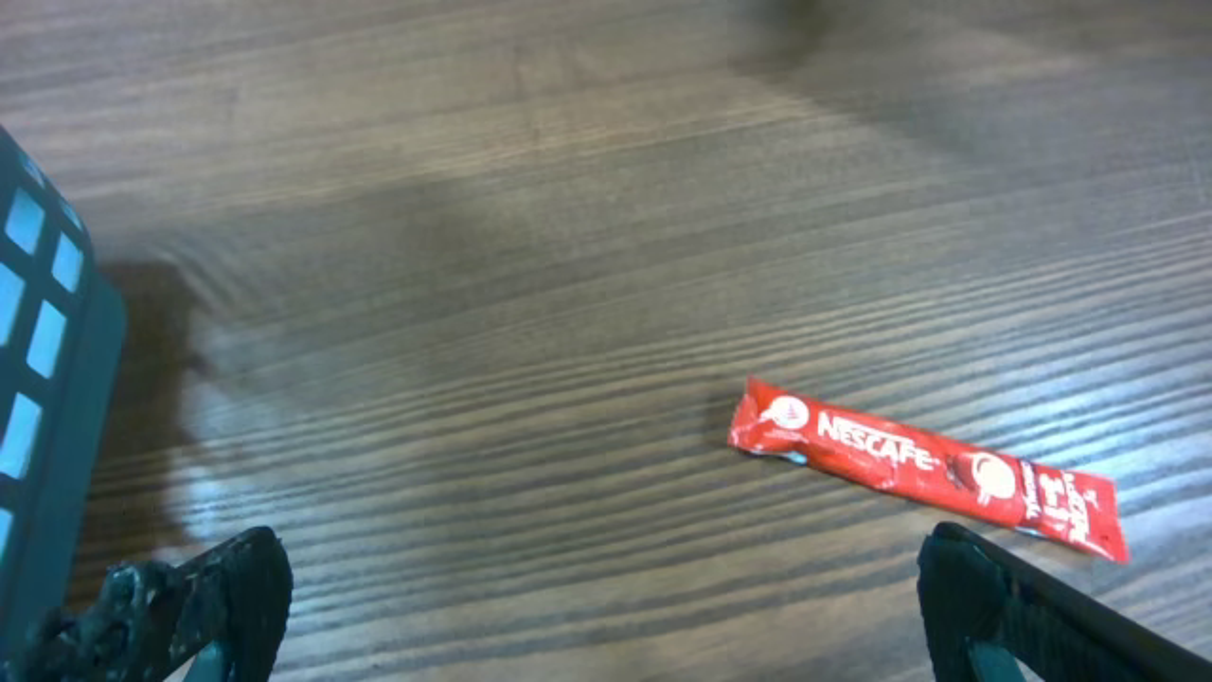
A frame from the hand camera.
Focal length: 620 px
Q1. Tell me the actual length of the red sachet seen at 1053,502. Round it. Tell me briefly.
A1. Looks like 0.15 m.

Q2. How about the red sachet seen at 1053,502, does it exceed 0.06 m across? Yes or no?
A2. no

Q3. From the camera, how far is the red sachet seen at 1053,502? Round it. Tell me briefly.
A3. It's roughly 0.24 m from the lens.

